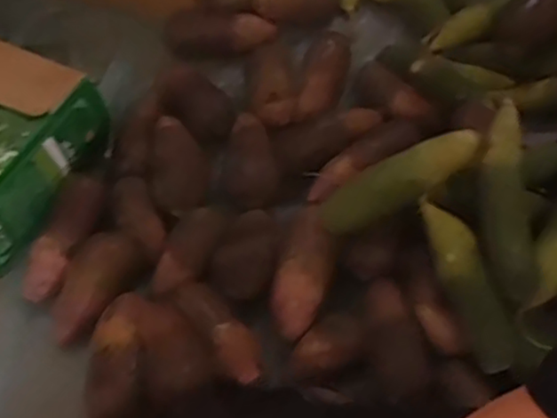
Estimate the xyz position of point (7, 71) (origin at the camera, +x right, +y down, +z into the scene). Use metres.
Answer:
(-0.365, -0.185, 0.883)

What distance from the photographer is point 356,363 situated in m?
0.756

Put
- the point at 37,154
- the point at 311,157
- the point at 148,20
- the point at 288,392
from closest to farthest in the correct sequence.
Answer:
the point at 288,392
the point at 37,154
the point at 311,157
the point at 148,20

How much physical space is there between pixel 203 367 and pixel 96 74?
24.65 inches

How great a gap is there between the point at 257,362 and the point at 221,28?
1.830 feet

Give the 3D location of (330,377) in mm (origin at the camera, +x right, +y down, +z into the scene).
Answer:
(58, 190, 750)

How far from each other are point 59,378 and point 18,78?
39.8cm

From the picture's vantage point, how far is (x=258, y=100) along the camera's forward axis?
0.971m

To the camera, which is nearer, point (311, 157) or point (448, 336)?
point (448, 336)

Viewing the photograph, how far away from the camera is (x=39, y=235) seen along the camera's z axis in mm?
868

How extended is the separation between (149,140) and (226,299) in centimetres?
26.0

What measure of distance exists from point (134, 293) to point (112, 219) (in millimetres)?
110

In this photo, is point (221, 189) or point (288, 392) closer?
point (288, 392)

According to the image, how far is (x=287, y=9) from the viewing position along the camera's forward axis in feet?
3.443

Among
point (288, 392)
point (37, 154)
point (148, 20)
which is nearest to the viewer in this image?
point (288, 392)

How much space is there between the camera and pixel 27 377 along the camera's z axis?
776mm

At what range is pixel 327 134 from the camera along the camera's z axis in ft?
2.973

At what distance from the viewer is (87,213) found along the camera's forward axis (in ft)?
2.936

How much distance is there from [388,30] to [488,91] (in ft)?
0.692

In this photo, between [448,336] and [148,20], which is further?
[148,20]

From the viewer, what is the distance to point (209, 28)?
3.468ft

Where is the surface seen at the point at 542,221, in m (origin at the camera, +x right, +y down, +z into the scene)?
(0.302, 0.014, 0.761)

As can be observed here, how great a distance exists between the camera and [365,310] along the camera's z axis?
0.776 meters
